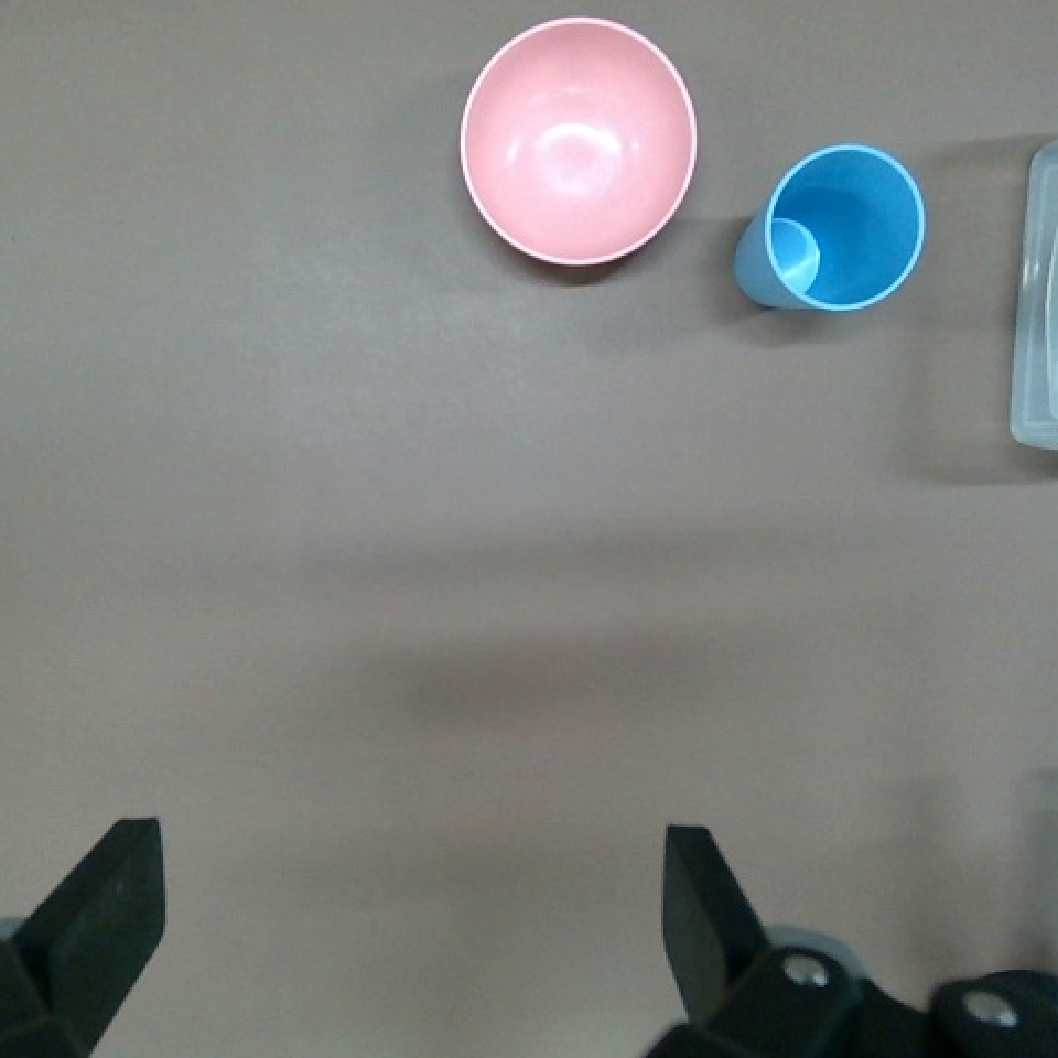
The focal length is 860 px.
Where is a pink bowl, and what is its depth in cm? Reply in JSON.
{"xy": [576, 120], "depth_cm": 52.1}
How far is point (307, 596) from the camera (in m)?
0.58
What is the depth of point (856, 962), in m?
0.62
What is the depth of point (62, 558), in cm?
57.8
